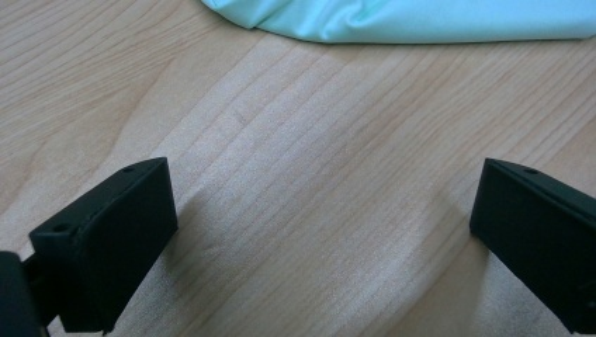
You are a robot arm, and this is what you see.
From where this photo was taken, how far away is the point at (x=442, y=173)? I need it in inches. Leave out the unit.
4.1
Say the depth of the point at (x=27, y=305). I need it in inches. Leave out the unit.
1.8
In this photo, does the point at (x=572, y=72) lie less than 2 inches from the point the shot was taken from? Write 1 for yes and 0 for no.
0
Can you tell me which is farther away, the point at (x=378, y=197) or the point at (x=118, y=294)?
point at (x=378, y=197)
